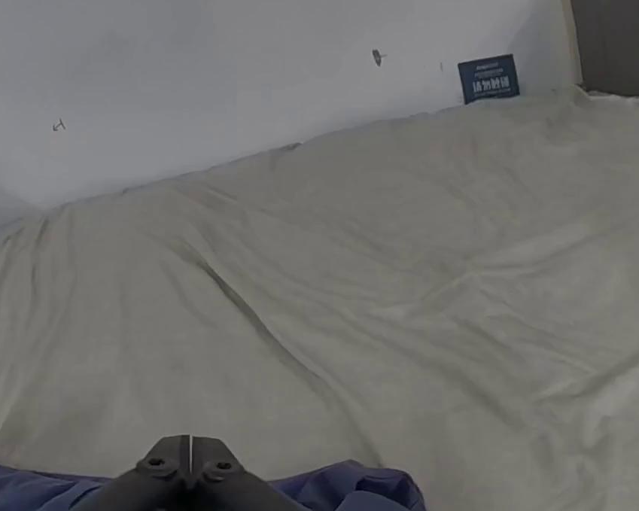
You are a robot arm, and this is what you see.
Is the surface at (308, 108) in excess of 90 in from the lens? no
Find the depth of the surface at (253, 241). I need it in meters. approximately 0.623 m
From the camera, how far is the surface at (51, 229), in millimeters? approximately 958 mm
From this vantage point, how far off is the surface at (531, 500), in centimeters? approximately 24.1 cm
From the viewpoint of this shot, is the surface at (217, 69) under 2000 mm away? yes
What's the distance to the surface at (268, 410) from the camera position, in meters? approximately 0.352 m
